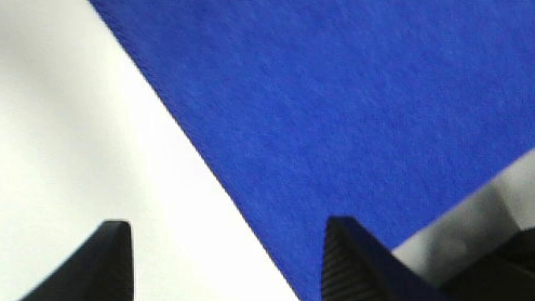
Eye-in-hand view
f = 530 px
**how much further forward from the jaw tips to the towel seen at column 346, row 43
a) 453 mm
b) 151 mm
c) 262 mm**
b

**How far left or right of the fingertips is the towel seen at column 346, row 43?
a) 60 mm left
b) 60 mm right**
b

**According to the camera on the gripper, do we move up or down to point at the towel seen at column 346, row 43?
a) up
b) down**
a

